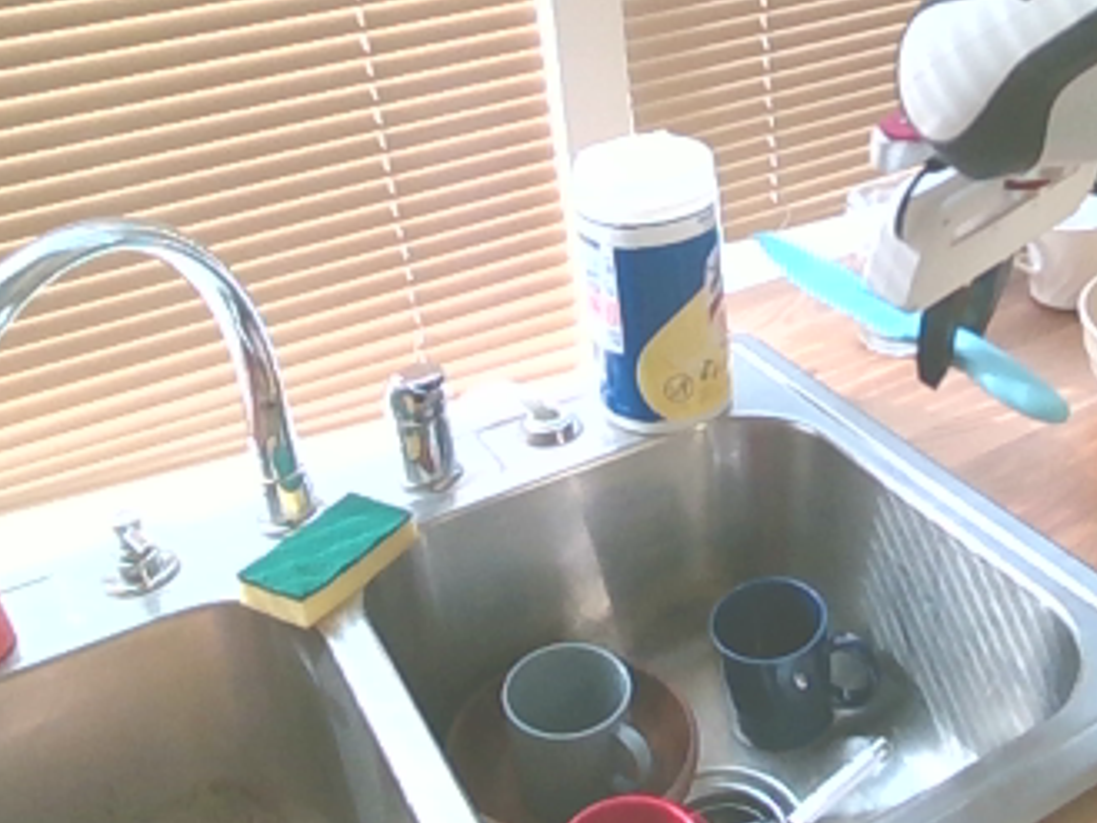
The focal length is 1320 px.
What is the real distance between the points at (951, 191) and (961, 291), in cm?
10.1
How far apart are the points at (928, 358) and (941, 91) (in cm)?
29.8
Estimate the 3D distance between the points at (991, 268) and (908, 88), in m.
0.24
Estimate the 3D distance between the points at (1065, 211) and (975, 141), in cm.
27.4
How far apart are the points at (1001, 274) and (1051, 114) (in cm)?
26.9
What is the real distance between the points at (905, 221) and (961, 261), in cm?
6.3
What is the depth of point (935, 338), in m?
0.85
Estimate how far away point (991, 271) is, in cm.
83.7
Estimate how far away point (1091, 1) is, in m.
0.54
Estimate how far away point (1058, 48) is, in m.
0.55
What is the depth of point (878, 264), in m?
0.75
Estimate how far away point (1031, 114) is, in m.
0.59
